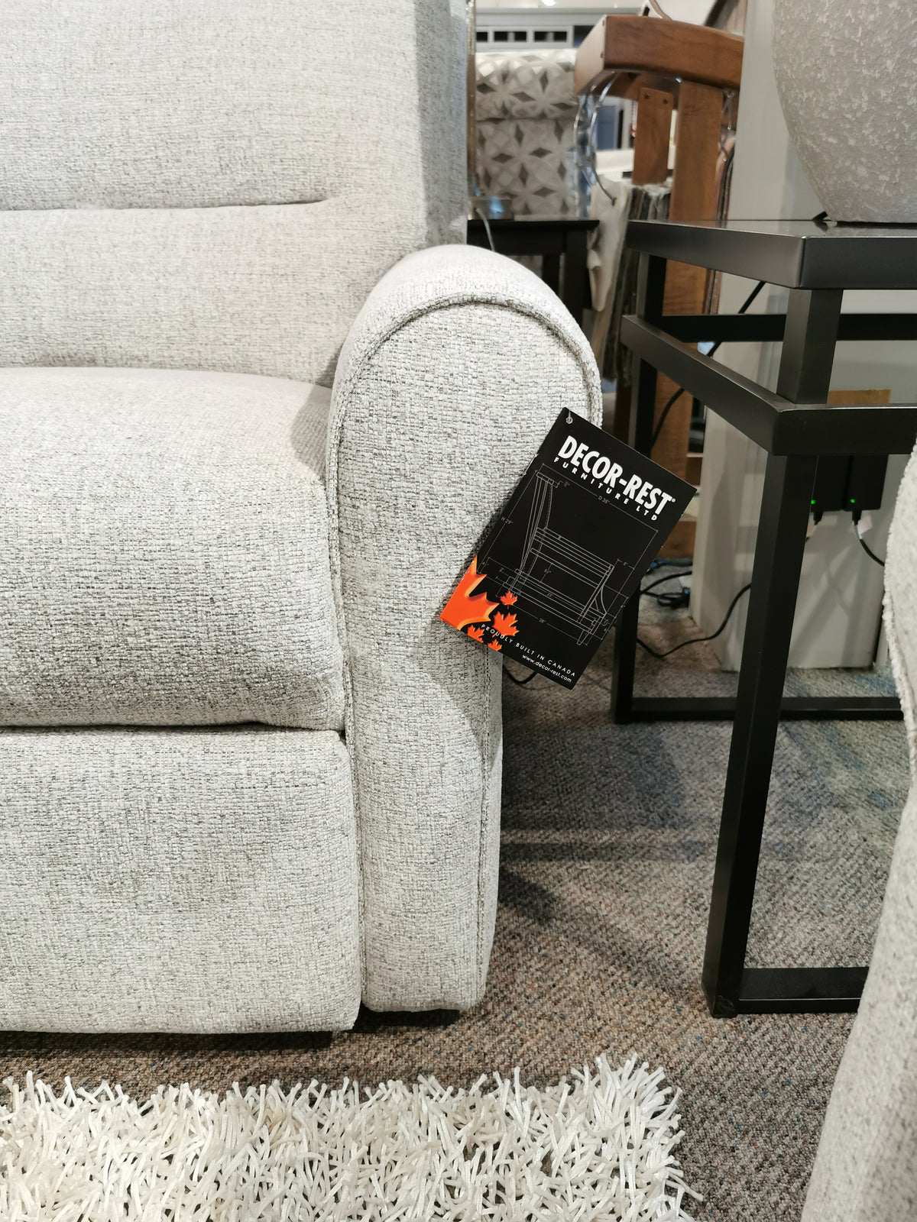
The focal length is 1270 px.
### Depth to the gray sofa arm near (395,576), please. Answer in cm.
The estimated depth of the gray sofa arm near (395,576) from the camera is 99.4 centimetres.

### Quick check: how far is the spot at pixel (26,560) from the gray sofa arm near (395,576)? Answer in cm.
Going straight from the spot at pixel (26,560) to the gray sofa arm near (395,576) covers 28.1 centimetres.

### Please give distance of the black metal table leg near (766,700) from the black hang tag near (568,551). Answer in cm.
The black hang tag near (568,551) lies at a distance from the black metal table leg near (766,700) of about 22.7 centimetres.

